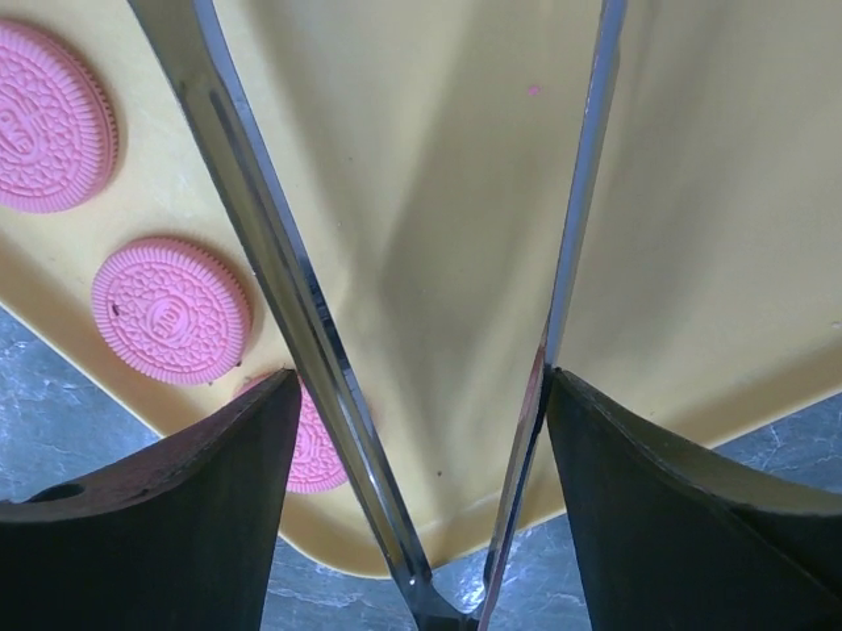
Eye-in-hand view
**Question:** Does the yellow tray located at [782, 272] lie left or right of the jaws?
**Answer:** right

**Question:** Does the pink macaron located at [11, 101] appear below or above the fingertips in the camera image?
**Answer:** above

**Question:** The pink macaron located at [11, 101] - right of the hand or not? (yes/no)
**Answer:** no

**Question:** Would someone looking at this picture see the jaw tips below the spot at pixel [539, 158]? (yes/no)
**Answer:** yes

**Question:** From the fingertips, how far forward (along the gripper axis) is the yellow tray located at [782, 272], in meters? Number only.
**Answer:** 0.018

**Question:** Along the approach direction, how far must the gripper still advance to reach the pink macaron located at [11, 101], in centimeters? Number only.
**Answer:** 4.3

